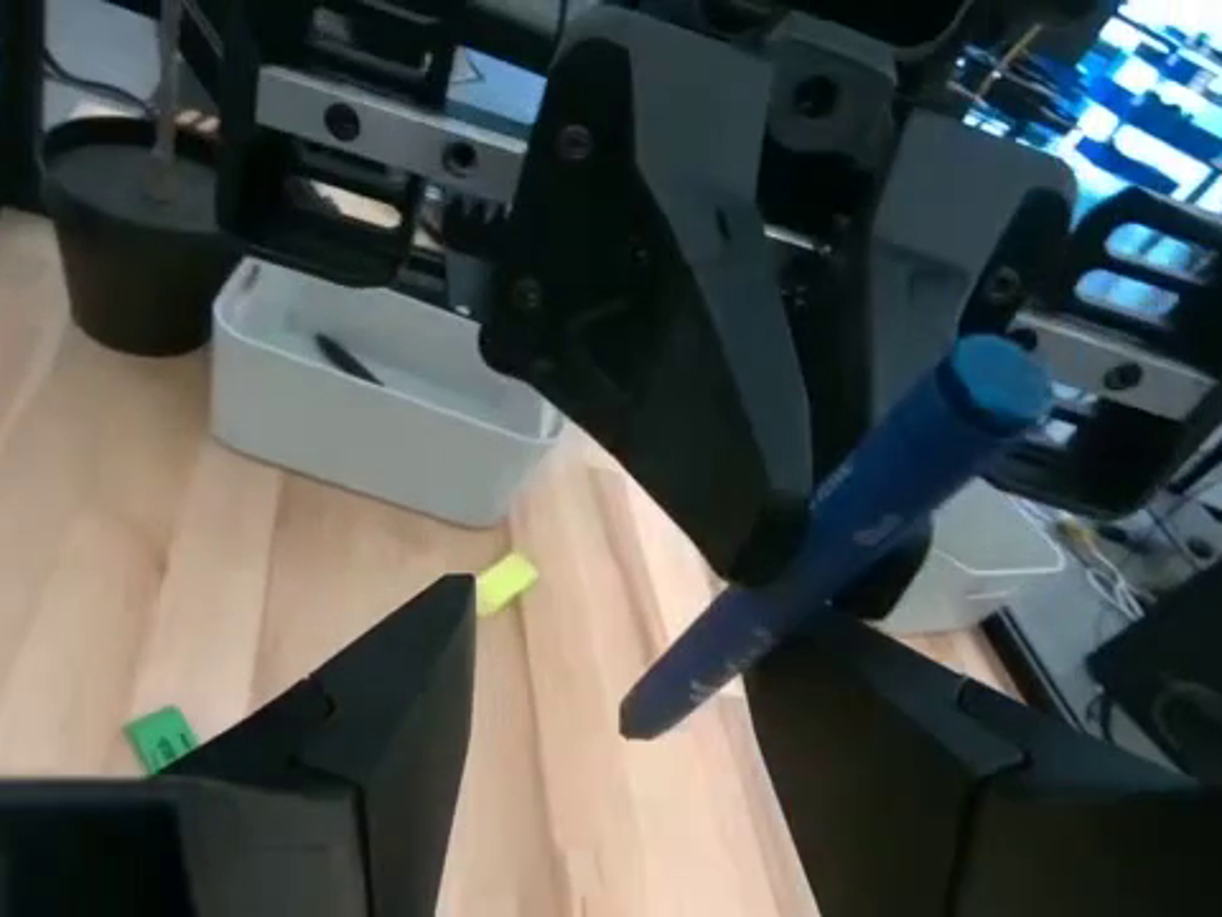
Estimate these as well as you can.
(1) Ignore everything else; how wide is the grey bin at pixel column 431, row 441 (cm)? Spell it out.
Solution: eighteen centimetres
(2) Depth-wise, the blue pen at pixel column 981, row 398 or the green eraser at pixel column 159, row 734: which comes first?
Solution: the blue pen
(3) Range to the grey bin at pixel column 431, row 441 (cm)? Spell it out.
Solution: forty-four centimetres
